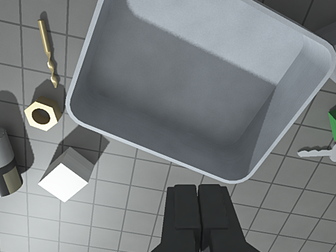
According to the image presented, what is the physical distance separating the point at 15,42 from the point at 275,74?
0.220 meters

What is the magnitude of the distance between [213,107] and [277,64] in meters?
0.065

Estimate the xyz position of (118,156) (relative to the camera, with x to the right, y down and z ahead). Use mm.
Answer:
(-50, 31, 313)

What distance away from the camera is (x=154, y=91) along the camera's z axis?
273 mm

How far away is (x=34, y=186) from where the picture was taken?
13.26 inches

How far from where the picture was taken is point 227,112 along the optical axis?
0.282 metres

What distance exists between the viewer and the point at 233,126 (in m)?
0.289

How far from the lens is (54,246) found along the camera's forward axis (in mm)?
386

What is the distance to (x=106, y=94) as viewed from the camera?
276mm

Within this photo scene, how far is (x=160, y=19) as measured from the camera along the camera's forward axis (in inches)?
9.56

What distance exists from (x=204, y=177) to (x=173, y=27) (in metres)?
0.157

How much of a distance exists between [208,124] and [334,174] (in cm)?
14.8

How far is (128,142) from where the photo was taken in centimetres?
23.9

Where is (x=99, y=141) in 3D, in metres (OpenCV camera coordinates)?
(-0.067, 0.015, 0.305)

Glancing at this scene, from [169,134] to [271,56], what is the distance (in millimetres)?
108

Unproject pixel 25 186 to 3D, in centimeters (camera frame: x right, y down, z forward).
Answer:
(-15.5, 6.6, 33.8)

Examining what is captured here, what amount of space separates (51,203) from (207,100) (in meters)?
0.213

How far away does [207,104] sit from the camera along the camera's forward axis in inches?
10.95
